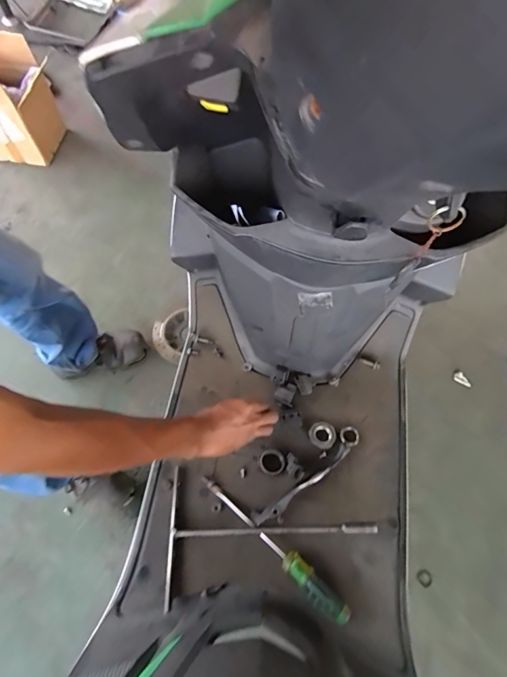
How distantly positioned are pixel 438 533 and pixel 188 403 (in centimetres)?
76.9

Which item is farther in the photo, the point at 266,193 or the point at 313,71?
the point at 266,193

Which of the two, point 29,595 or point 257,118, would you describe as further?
point 29,595

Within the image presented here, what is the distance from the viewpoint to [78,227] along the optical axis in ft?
4.546

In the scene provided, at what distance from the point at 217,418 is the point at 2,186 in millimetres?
1408

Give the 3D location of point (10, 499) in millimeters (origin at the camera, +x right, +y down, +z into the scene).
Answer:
(-638, 423, 1027)

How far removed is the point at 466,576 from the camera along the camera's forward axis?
3.124 ft

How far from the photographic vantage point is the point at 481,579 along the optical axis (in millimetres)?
945

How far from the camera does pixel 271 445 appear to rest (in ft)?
2.181

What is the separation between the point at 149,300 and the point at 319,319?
0.844 metres

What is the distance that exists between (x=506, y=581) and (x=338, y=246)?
3.470 ft

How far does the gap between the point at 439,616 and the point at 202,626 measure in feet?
2.413

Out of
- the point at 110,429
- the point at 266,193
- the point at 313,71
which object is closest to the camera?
the point at 313,71

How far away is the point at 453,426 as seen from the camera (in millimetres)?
1115

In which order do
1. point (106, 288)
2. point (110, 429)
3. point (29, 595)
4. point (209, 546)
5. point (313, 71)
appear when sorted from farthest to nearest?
point (106, 288)
point (29, 595)
point (209, 546)
point (110, 429)
point (313, 71)

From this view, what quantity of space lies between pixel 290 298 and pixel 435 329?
875 millimetres

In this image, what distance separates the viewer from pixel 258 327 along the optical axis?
64.2cm

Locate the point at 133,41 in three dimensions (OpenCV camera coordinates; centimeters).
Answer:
(-7.0, -17.3, 22.8)

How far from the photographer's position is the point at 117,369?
1.191m

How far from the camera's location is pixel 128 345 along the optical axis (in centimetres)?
115.2

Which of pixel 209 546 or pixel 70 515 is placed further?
pixel 70 515

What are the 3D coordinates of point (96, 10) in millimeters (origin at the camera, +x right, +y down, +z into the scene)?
(-773, -1613, 1925)

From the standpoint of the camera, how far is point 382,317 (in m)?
0.728
